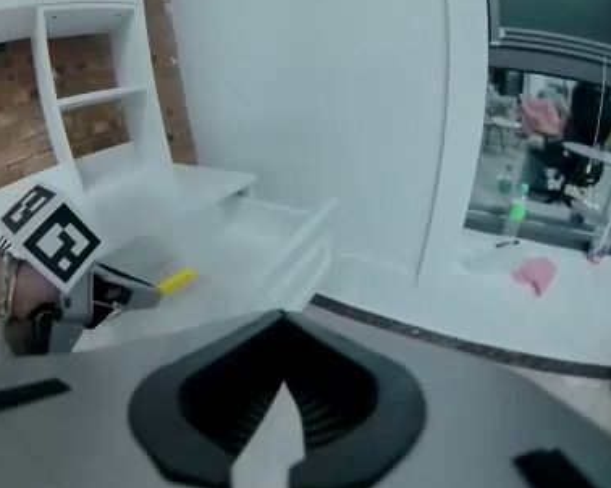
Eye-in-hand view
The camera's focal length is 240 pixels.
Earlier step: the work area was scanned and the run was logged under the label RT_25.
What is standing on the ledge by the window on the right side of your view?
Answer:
It is a clear bottle with a green glow or tint to it.
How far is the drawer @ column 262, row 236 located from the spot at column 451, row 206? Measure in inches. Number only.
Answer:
19.6
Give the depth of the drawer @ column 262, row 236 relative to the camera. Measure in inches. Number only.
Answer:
21.3
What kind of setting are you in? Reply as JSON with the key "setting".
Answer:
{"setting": "indoor room"}
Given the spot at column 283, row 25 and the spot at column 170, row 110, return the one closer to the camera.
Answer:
spot at column 283, row 25
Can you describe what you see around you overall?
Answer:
I see a white-walled room with white furniture on the left, including a shelf unit against a brick-patterned wall and an open compartment. A gripper with black-and-white square markers is at the left, next to something yellow. On the right, a window looks onto an area with chairs, and a few items lie on the ledge in front of it.
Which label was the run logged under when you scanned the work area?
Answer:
RT_25
